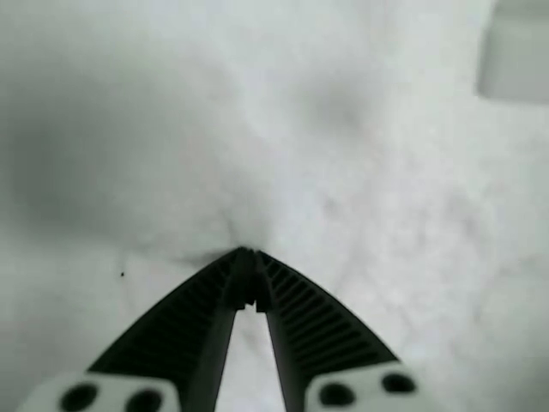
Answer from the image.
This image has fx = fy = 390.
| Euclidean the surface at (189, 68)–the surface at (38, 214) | 3 inches |
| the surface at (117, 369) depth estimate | 3 inches |
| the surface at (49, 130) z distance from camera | 5 inches |
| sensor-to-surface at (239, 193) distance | 5 inches |
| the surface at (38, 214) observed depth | 5 inches |
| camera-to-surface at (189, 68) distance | 5 inches |
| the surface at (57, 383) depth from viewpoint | 3 inches |
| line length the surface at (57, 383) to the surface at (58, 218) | 3 inches |
